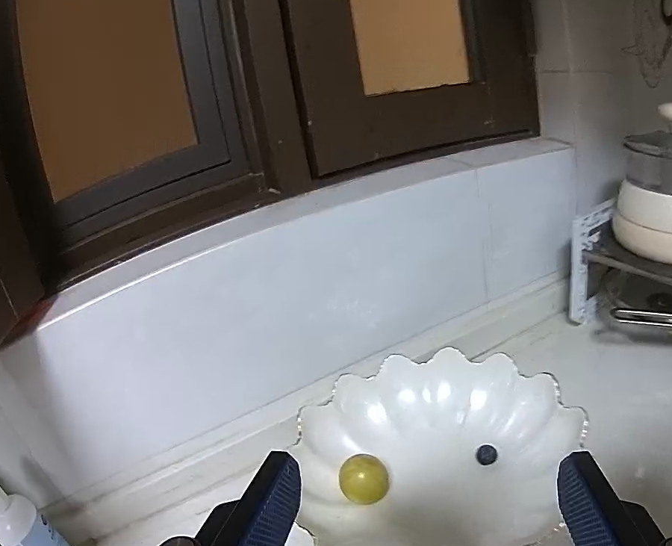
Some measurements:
Q1. What is the depth value of the spot at pixel (408, 376)? No need to be exact. Reply in plain English.
A1. From the viewpoint of this photo, the spot at pixel (408, 376) is 493 mm away.

Q2. From the camera, how far is the spot at pixel (104, 157)? No need to be exact. Reply in plain English.
A2. Seen from the camera, the spot at pixel (104, 157) lies at a depth of 493 mm.

Q3. What is the Euclidean distance between the spot at pixel (104, 157) and the spot at pixel (609, 91)? No need to be exact. Reply in plain English.
A3. The real-world distance between the spot at pixel (104, 157) and the spot at pixel (609, 91) is approximately 685 mm.

Q4. Give me the depth of the spot at pixel (321, 361). No need to be exact. Reply in plain English.
A4. Seen from the camera, the spot at pixel (321, 361) lies at a depth of 509 mm.

Q5. What is the distance between the camera and the spot at pixel (632, 10)? No need to be exact. Reply in plain English.
A5. Relative to the camera, the spot at pixel (632, 10) sits at a depth of 448 mm.

